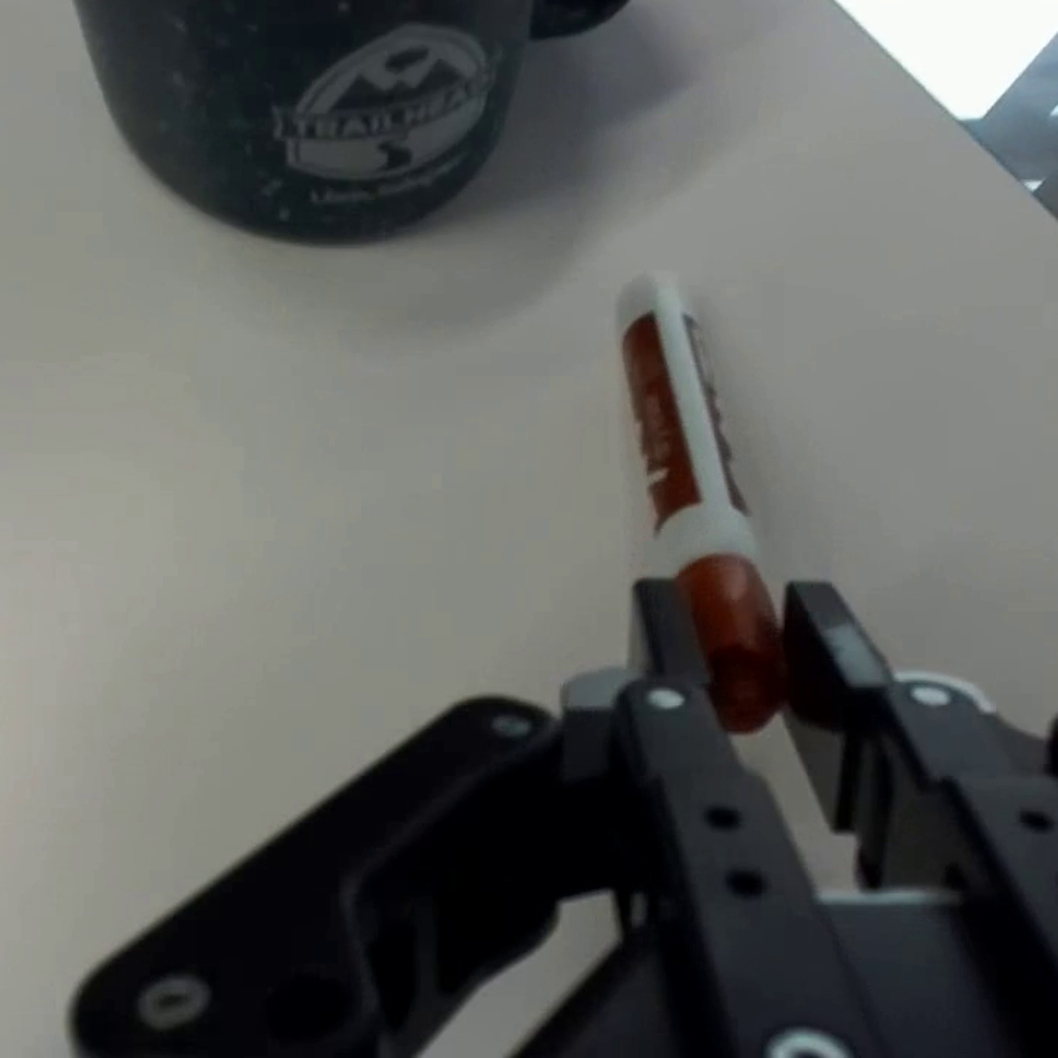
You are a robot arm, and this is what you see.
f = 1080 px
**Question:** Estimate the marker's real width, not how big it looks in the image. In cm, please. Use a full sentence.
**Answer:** The marker has a width of 1.6 cm.

